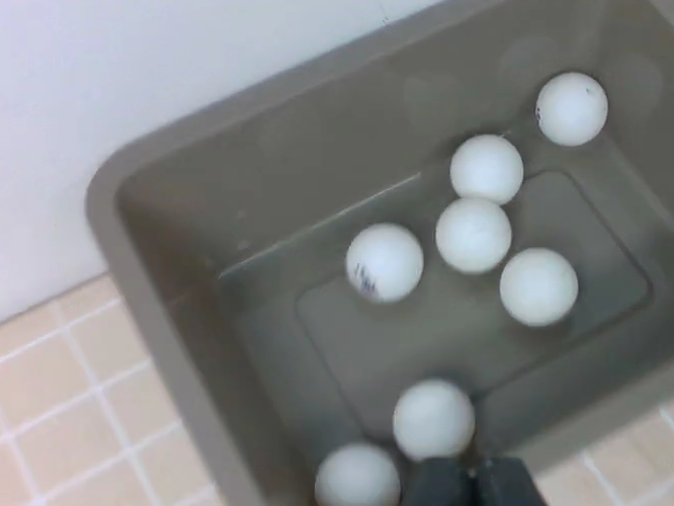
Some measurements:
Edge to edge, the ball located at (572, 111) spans 3.9 centimeters.
